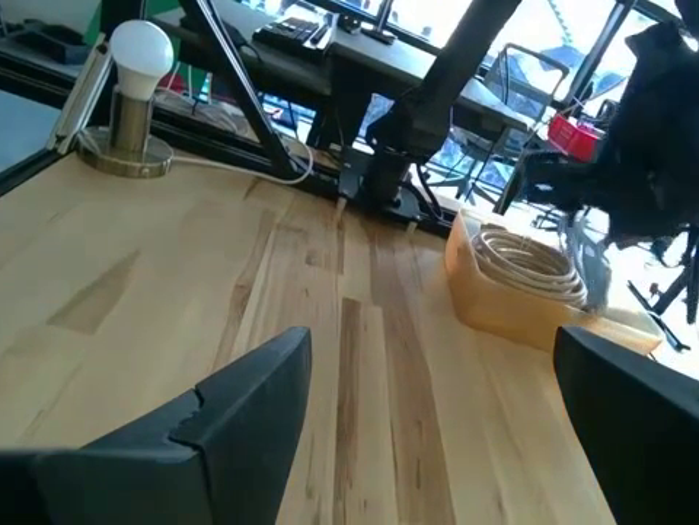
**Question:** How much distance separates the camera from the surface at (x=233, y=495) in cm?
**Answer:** 6.8 cm.

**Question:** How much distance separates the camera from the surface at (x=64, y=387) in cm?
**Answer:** 31.3 cm.

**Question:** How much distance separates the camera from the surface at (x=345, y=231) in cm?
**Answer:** 61.6 cm.

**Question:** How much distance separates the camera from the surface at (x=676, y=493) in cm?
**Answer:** 6.4 cm.

